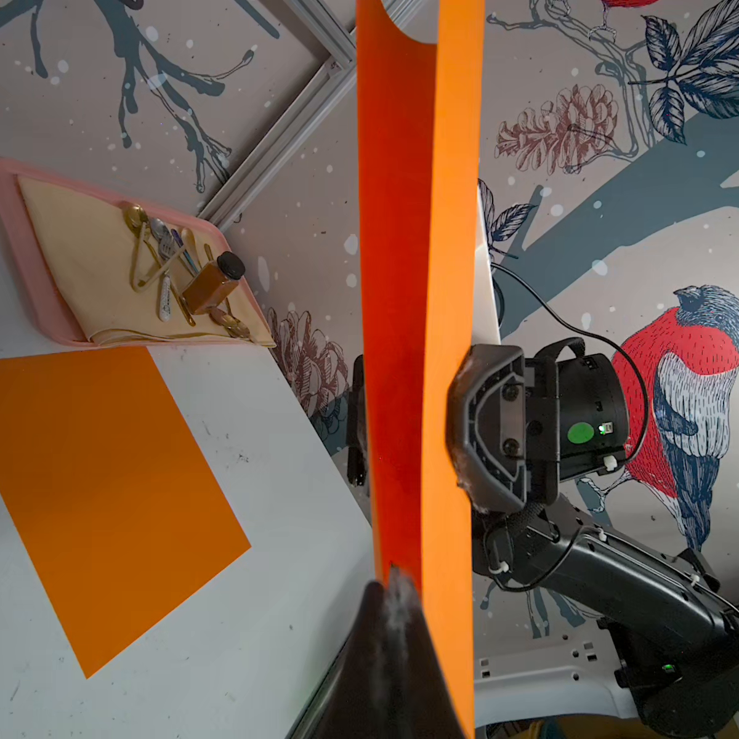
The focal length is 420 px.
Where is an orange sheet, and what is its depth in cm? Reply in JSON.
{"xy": [122, 516], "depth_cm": 43.5}
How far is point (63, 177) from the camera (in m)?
0.599
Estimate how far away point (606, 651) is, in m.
0.379
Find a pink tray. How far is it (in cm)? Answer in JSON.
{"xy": [3, 170], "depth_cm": 52.5}
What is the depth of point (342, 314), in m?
0.792
